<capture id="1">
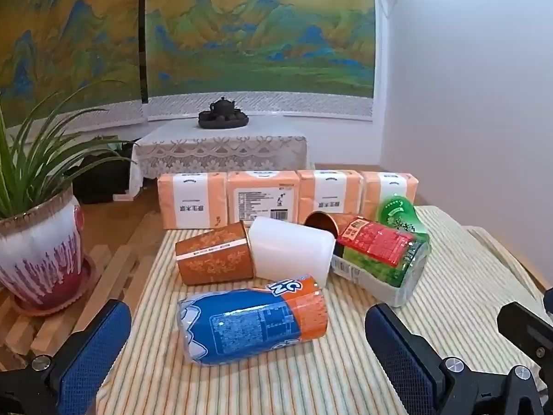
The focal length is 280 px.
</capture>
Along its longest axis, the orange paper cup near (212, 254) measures 86 mm.
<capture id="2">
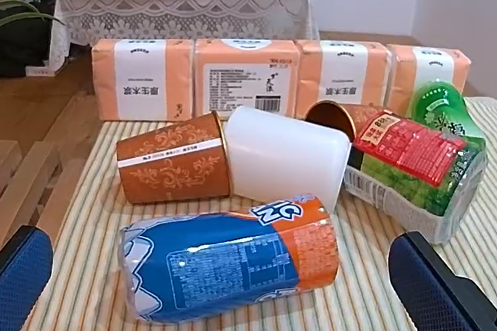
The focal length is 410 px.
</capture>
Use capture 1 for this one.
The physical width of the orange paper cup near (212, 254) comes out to 60 mm.
